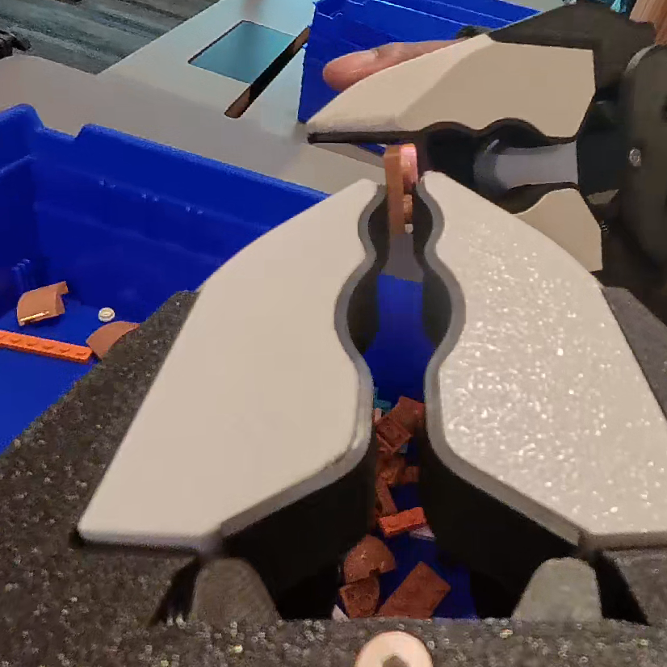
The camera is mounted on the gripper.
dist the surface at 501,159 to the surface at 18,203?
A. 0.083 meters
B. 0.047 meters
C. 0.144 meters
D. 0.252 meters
D. 0.252 meters
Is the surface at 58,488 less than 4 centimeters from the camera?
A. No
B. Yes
A. No
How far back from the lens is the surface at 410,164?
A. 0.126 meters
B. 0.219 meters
A. 0.126 meters
